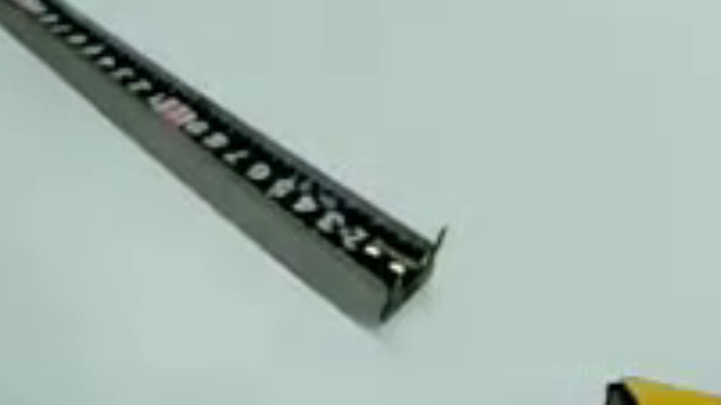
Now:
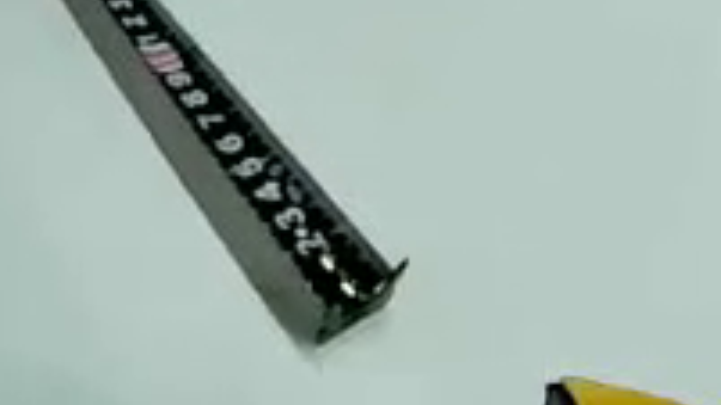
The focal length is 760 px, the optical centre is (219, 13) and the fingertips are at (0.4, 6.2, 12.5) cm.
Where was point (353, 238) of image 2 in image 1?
[391, 226]
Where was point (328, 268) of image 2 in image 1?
[376, 254]
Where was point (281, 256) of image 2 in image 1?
[333, 253]
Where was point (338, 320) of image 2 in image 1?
[399, 296]
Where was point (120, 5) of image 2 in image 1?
[122, 74]
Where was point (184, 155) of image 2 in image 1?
[216, 190]
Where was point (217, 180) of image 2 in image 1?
[256, 204]
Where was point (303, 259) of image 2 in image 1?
[353, 252]
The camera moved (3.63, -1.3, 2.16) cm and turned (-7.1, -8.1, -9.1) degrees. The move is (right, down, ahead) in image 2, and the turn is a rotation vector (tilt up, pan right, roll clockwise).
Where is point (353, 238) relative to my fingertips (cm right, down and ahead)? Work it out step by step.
Same point in image 1: (391, 226)
Lens distortion: small
Corrected for the turn = (391, 226) rotated by (7.1, 8.1, 9.1) degrees = (472, 167)
Shift in x = 472 - 353 = 119 px
Pixels from centre = 472 - 219 = 253 px
Depth = (focal length * move right - pixels from centre * move ahead) / shift = (760 * 3.63 - 253 * 2.16) / 119 = (2758.8 - 546.48) / 119 = 2212.32 / 119 = 18.6 cm
Right of the camera ~ 3.4 cm
Down from the camera ~ 5.7 cm
Offset = (right, down, depth) - fingertips = (3.4, 5.7, 18.6) - (0.4, 6.2, 12.5) = (3.0, -0.5, 6.1) cm
Would the fingertips close on that exact spot? no
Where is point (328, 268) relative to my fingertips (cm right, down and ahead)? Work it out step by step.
Same point in image 1: (376, 254)
Lens distortion: significant, but it mostly cancels in the depth
Corrected for the turn = (376, 254) rotated by (7.1, 8.1, 9.1) degrees = (451, 191)
Shift in x = 451 - 328 = 123 px
Pixels from centre = 451 - 219 = 232 px
Depth = (focal length * move right - pixels from centre * move ahead) / shift = (760 * 3.63 - 232 * 2.16) / 123 = (2758.8 - 501.12) / 123 = 2257.68 / 123 = 18.4 cm
Right of the camera ~ 2.8 cm
Down from the camera ~ 6.5 cm
Offset = (right, down, depth) - fingertips = (2.8, 6.5, 18.4) - (0.4, 6.2, 12.5) = (2.4, 0.3, 5.9) cm
Would the fingertips close on that exact spot? no
